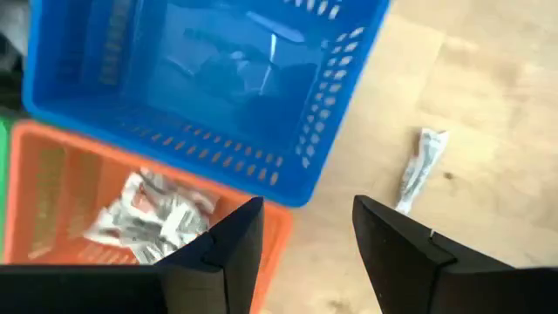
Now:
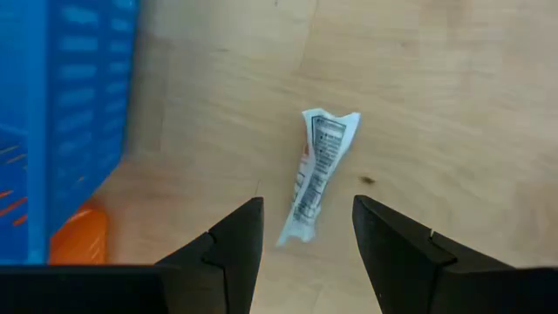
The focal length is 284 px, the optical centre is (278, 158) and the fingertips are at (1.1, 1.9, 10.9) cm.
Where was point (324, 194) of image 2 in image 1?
[424, 183]
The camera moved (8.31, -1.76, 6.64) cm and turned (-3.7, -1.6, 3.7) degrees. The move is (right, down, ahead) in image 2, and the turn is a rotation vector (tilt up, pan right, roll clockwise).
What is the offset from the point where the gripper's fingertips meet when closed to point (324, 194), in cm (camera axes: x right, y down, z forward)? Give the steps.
In image 1: (424, 183)
Lens distortion: small
With the camera's turn undone = (424, 183) rotated by (3.7, 1.6, -3.7) degrees = (435, 155)
Shift in x = 435 - 324 = 111 px
Pixels from centre = 435 - 278 = 157 px
Depth = (focal length * move right - pixels from centre * move ahead) / shift = (284 * 8.31 - 157 * 6.64) / 111 = (2360.04 - 1042.48) / 111 = 1317.56 / 111 = 11.9 cm
Right of the camera = (x - centre x) * depth / focal length = (324 - 278) * 11.9 / 284 = 1.9 cm
Down from the camera = (y - centre y) * depth / focal length = (194 - 158) * 11.9 / 284 = 1.5 cm
Offset = (right, down, depth) - fingertips = (1.9, 1.5, 11.9) - (1.1, 1.9, 10.9) = (0.8, -0.4, 1.0) cm
Would closing now pinch that exact spot? maybe
